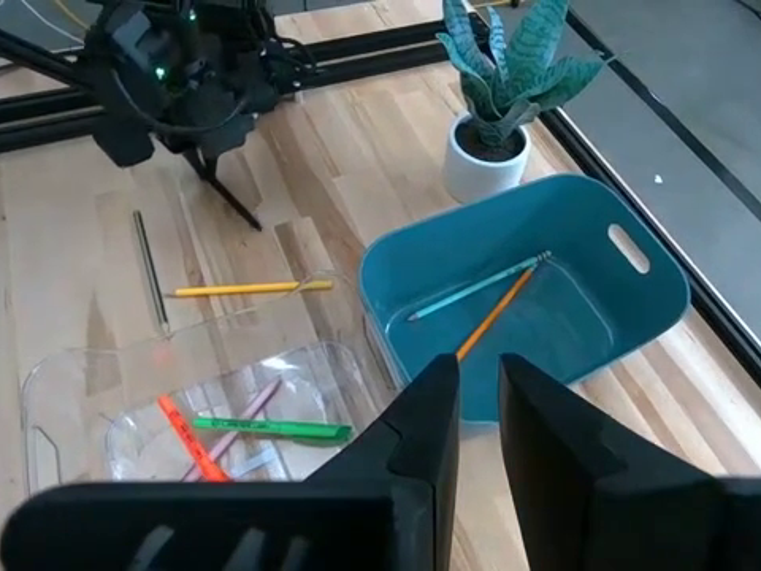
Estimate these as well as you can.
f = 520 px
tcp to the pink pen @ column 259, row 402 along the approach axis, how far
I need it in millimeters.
319 mm
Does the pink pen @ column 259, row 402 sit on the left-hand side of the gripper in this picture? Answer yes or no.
yes
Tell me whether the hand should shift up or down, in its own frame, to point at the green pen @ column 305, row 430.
down
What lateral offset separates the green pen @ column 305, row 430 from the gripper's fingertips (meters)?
0.131 m to the left
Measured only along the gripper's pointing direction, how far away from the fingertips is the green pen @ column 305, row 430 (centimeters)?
29.8 cm
